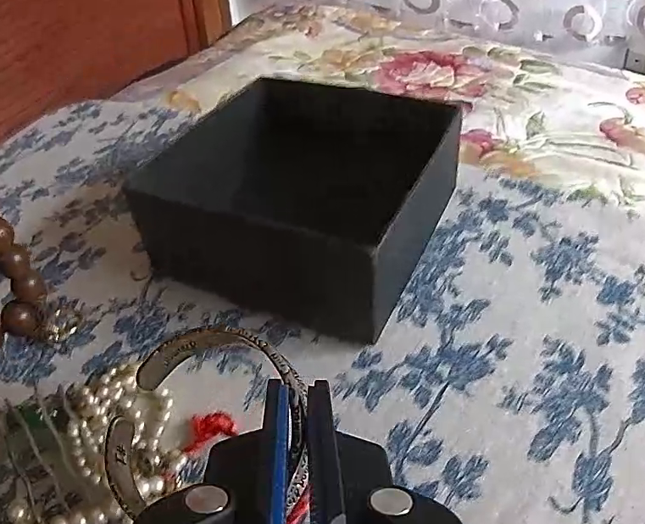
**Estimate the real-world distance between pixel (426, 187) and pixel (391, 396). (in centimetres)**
9.2 centimetres

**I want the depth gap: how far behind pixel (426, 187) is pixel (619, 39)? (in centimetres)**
141.2 centimetres

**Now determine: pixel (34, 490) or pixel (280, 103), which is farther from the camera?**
Pixel (280, 103)

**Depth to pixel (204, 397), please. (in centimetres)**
21.0 centimetres

